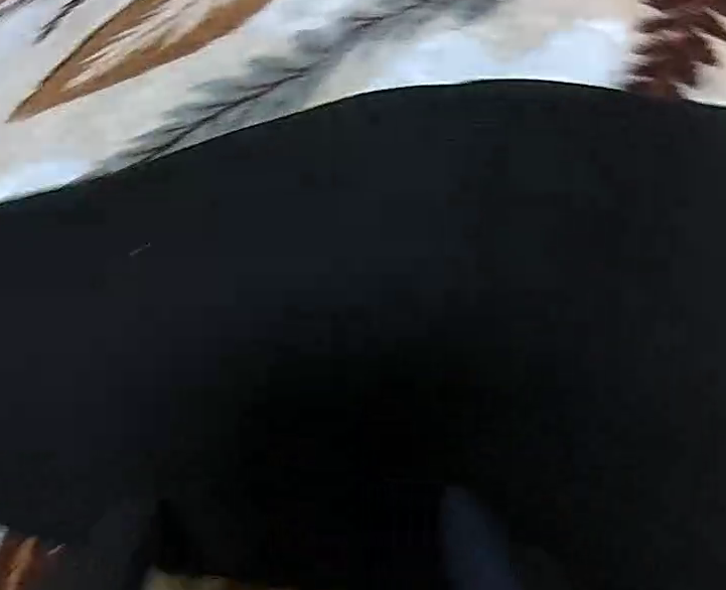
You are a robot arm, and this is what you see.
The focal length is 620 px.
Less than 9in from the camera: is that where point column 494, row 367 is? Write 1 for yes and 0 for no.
1
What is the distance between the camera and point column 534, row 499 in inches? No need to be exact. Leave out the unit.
4
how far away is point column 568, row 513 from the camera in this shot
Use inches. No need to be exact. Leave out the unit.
4
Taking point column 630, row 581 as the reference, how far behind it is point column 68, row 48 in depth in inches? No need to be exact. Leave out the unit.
8
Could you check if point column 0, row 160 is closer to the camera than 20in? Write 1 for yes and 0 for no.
1
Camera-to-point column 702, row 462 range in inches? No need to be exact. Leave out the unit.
4
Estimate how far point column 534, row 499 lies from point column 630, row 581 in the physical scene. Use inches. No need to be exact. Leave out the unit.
1
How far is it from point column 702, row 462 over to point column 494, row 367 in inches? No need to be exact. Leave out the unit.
2
